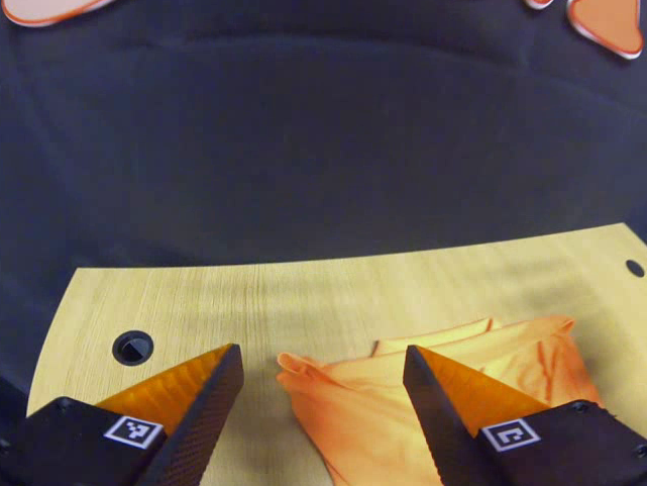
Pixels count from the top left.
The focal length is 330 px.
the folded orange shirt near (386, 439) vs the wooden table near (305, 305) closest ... folded orange shirt
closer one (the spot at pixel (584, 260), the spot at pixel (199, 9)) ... spot at pixel (199, 9)
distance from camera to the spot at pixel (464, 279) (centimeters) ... 34.9
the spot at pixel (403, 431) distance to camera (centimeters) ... 21.3
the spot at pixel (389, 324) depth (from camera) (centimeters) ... 30.9
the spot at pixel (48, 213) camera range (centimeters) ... 24.5
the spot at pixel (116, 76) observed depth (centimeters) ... 16.5
